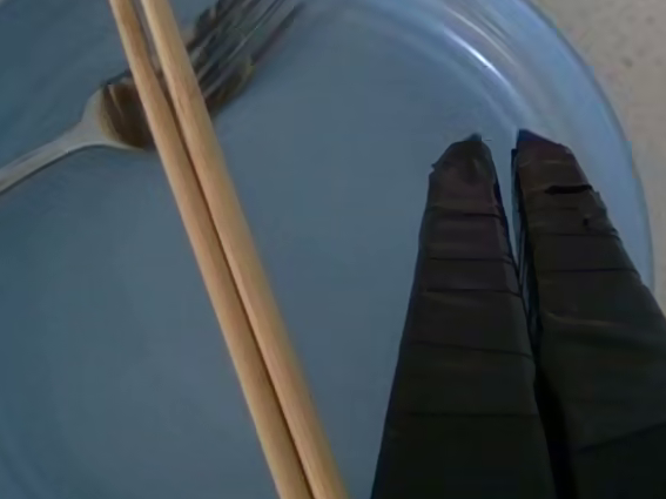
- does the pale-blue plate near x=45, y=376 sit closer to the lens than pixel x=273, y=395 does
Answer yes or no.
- No.
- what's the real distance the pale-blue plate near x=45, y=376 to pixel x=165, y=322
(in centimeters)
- 3 centimeters.
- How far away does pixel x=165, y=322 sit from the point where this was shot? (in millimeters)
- 216 millimeters.
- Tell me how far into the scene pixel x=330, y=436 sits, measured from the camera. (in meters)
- 0.20 meters.
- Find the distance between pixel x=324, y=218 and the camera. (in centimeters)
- 22 centimeters.
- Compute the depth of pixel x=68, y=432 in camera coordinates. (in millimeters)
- 211 millimeters.
